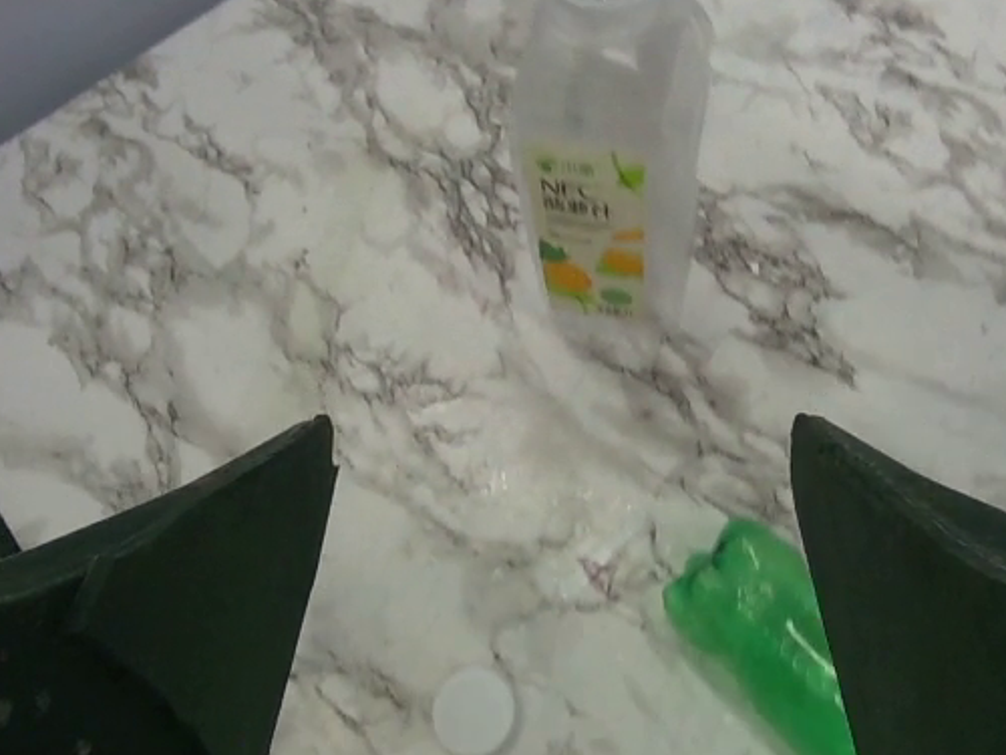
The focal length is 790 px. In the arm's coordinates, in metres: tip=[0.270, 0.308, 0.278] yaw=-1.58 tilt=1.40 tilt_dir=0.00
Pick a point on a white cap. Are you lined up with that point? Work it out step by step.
White cap: pixel (473, 709)
Going straight down, the gripper lands at: (617, 652)
Error right in the picture: about -0.067 m
Error up in the picture: about -0.025 m
Picture right, in the arm's axes = (cos(yaw), sin(yaw)) = (cos(-1.58), sin(-1.58)) = (-0.009, -1.000)
Picture up, in the arm's axes = (-sin(yaw), cos(yaw)) = (1.000, -0.009)
Move = error right * picture right + error up * picture up = -0.067 * (-0.009, -1.000) + (-0.025) * (1.000, -0.009) = (-0.024, 0.067) m
Goal = tip + move = (0.270, 0.308) + (-0.024, 0.067) = (0.246, 0.375) m
Length of the move = sqrt((-0.024)^2 + 0.067^2) = 0.071 m
Lined up (within 0.02 m)? 0.071 >= 0.02, so no
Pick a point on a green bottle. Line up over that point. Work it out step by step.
Green bottle: pixel (741, 600)
Going straight down, the gripper lands at: (617, 652)
Error right in the picture: about 0.054 m
Error up in the picture: about 0.009 m
Picture right, in the arm's axes = (cos(yaw), sin(yaw)) = (cos(-1.58), sin(-1.58)) = (-0.009, -1.000)
Picture up, in the arm's axes = (-sin(yaw), cos(yaw)) = (1.000, -0.009)
Move = error right * picture right + error up * picture up = 0.054 * (-0.009, -1.000) + 0.009 * (1.000, -0.009) = (0.009, -0.054) m
Goal = tip + move = (0.270, 0.308) + (0.009, -0.054) = (0.279, 0.254) m
Length of the move = sqrt(0.009^2 + (-0.054)^2) = 0.055 m
Lined up before moving (within 0.02 m)? 0.055 >= 0.02, so no
